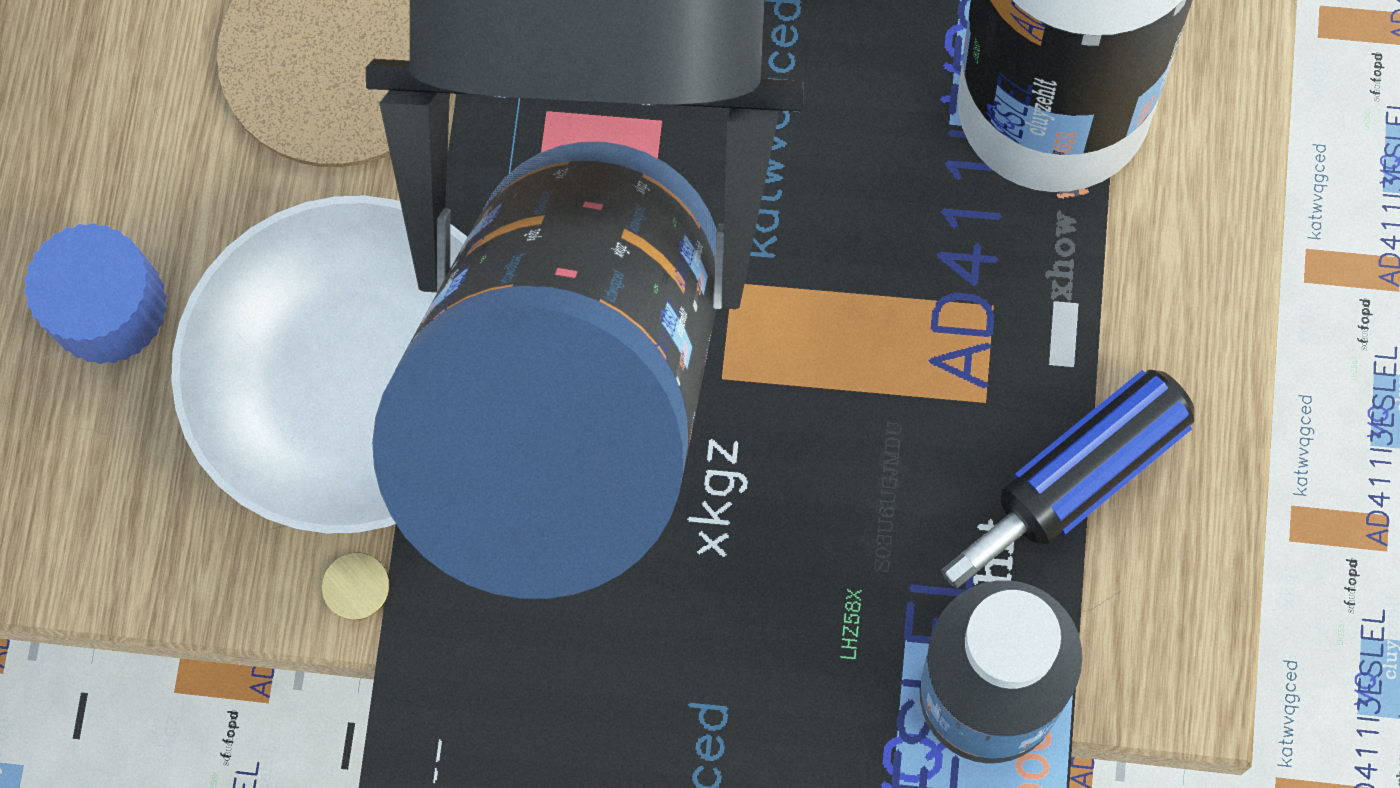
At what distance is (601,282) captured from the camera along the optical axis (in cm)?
55.5

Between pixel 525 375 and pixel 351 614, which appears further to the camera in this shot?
pixel 351 614

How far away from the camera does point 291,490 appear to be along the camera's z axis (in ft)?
3.11

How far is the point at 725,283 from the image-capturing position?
2.049 feet

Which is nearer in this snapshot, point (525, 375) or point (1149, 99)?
point (525, 375)

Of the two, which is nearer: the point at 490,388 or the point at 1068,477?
the point at 490,388

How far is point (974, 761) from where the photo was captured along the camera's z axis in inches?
36.29

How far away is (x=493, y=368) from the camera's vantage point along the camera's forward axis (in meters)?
0.54

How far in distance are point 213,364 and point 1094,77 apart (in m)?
0.35

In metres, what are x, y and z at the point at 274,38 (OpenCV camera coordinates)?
(-0.170, -0.142, 1.008)

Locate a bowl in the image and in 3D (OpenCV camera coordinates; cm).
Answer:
(300, 359), at (-15.3, -1.3, 97.1)

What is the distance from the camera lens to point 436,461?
54.3cm

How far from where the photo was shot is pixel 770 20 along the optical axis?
39.53 inches

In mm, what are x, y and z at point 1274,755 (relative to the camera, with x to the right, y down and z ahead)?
(406, 255, 1786)

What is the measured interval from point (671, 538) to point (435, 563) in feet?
1.32

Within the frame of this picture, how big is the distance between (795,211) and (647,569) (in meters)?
0.15

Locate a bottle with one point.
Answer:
[999,671]

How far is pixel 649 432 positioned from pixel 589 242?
0.06 m

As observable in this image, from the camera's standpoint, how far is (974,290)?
970 millimetres
